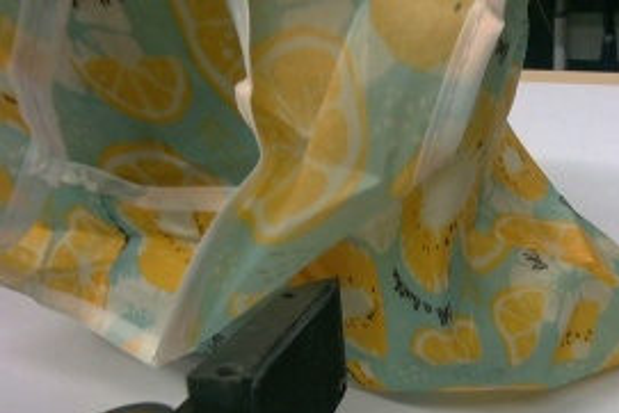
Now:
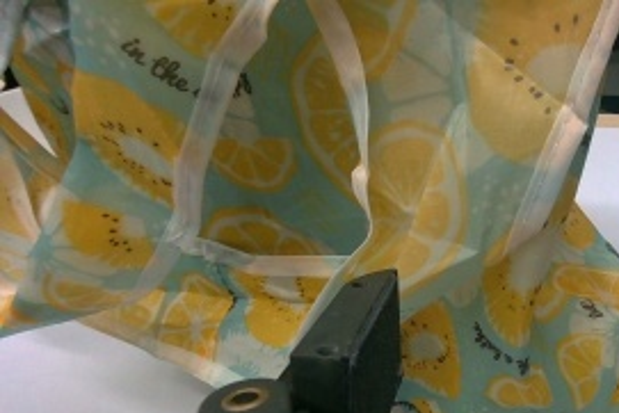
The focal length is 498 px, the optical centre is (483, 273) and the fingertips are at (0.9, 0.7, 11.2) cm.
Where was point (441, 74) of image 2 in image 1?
out of view
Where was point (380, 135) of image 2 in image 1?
[270, 45]
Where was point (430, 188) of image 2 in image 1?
[327, 105]
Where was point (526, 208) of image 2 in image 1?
[436, 127]
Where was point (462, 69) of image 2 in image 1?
out of view
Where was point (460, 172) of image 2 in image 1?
[359, 84]
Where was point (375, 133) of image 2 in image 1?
[264, 41]
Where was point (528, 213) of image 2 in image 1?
[439, 133]
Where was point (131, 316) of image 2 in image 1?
[14, 259]
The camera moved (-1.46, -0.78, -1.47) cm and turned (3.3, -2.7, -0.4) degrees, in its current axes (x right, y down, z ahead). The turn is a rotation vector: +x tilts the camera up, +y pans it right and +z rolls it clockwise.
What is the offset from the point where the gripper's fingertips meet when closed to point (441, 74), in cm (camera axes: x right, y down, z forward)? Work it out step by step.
In image 1: out of view, so can't triangulate
Depth ≈ 10.5 cm
Right of the camera = (x - centre x) × depth / focal length = (441 - 483) × 10.5 / 498 = -0.9 cm
Down from the camera = (y - centre y) × depth / focal length = (74 - 273) × 10.5 / 498 = -4.2 cm
Offset = (right, down, depth) - fingertips = (-0.9, -4.2, 10.5) - (0.9, 0.7, 11.2) = (-1.8, -4.9, -0.7) cm
Between the fingers? no
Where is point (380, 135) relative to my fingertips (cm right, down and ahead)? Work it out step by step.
In image 1: (270, 45)
Lens distortion: small
With the camera's turn undone = (270, 45) rotated by (-3.3, 2.7, 0.4) degrees = (303, 81)
Parallax in x = 303 - 380 = -77 px
Pixels from centre = 303 - 483 = -180 px
Depth = (focal length × move right - pixels from centre × move ahead) / parallax = (498 × (-1.46) - (-180) × (-1.47)) / (-77) = (-727.08 - 264.6) / (-77) = -991.68 / (-77) = 12.9 cm
Right of the camera = (x - centre x) × depth / focal length = (380 - 483) × 12.9 / 498 = -2.7 cm
Down from the camera = (y - centre y) × depth / focal length = (135 - 273) × 12.9 / 498 = -3.6 cm
Offset = (right, down, depth) - fingertips = (-2.7, -3.6, 12.9) - (0.9, 0.7, 11.2) = (-3.6, -4.3, 1.7) cm
Between the fingers? no
